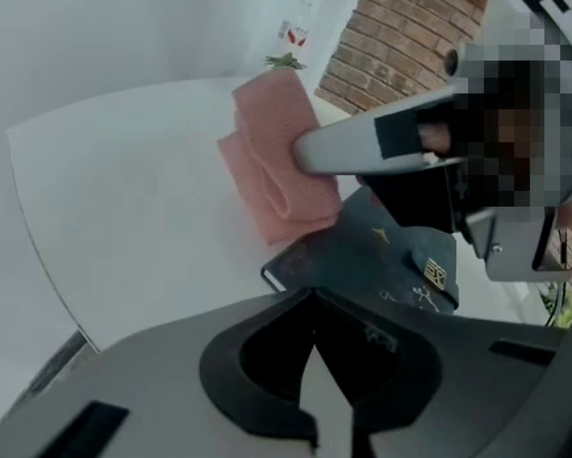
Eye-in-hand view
The distance from the camera to the notebook at 372,262 is 14.1 cm.
The offset in depth of the surface at 366,216 relative to the cloth at 278,155 is 5.2 cm.
Seen from the camera, the surface at 217,295 lies at a depth of 11.2 cm.
Depth-wise, of the surface at 364,100 and the surface at 201,75, the nearer is the surface at 201,75.
The surface at 195,166 appears at a camera distance of 16.4 cm.
Relative to the camera, the surface at 182,255 sits at a depth of 11.8 cm.
The Euclidean distance from the cloth at 278,155 to the surface at 195,166 measures 8.7 cm.
Relative to the camera, the surface at 258,80 sits at a depth of 10.3 cm.
